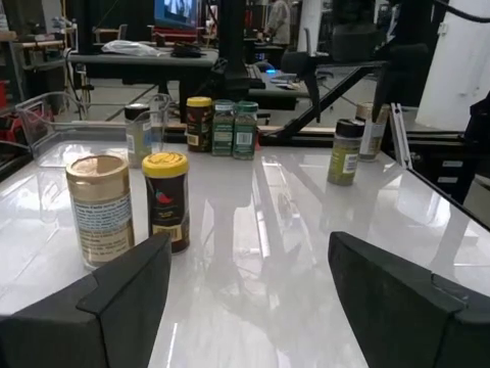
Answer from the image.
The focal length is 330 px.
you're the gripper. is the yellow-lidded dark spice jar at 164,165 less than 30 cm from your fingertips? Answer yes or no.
Yes.
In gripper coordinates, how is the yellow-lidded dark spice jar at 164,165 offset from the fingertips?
It's 6.8 cm to the left, 3.8 cm down and 22.7 cm forward in the gripper's frame.
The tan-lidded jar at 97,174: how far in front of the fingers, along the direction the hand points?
Roughly 19.3 cm.
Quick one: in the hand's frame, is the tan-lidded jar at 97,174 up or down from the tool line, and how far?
The gripper's vertical error to the tan-lidded jar at 97,174, expressed in its own frame, is 3.7 cm down.
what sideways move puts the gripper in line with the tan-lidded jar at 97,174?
About 12.5 cm to the left, I think.
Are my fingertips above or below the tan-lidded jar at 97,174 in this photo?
The fingertips appear below the tan-lidded jar at 97,174 in the photo.
